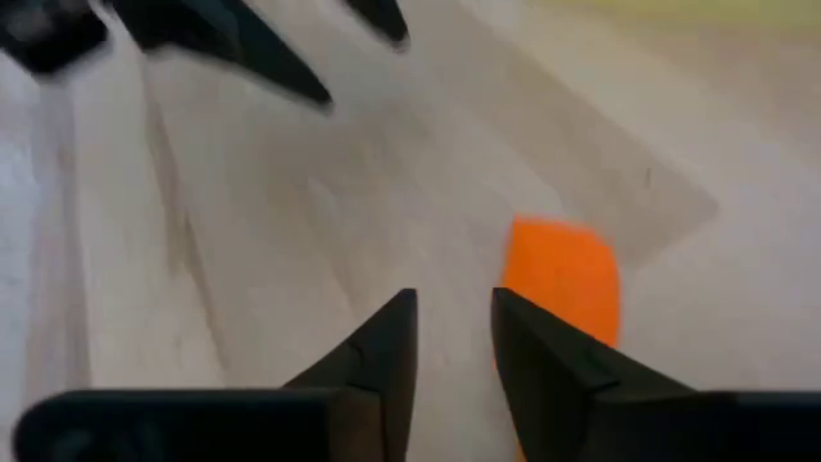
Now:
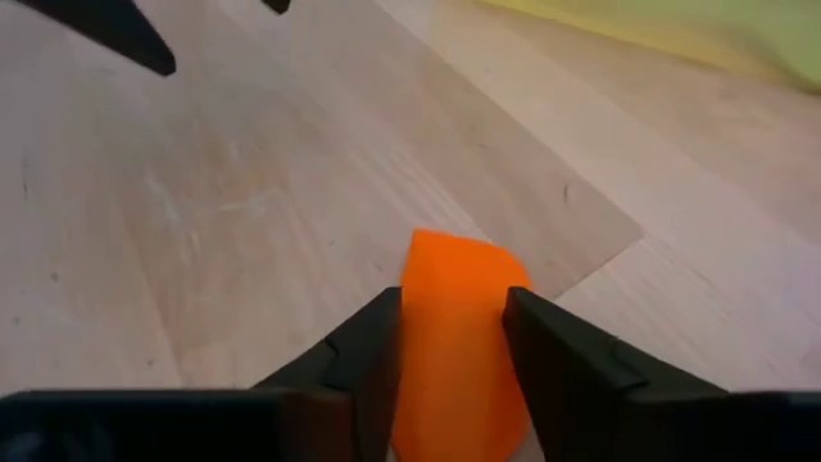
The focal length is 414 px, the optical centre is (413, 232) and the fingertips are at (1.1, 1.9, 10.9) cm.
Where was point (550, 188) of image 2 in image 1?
[635, 173]
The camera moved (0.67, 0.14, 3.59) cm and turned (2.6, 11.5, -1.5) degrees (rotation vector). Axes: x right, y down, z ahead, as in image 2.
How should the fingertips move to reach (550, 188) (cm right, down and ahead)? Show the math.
Match in image 1: (635, 173)
Lens distortion: small, but the point shifts too little to triangulate reliably
Depth ≈ 13.3 cm
Right of the camera = (x - centre x) × depth / focal length = (550 - 413) × 13.3 / 414 = 4.4 cm
Down from the camera = (y - centre y) × depth / focal length = (188 - 232) × 13.3 / 414 = -1.4 cm
From the fingertips = (right, down, depth) - fingertips = (4.4, -1.4, 13.3) - (1.1, 1.9, 10.9) = (3.3, -3.3, 2.4) cm
Between the fingers? no
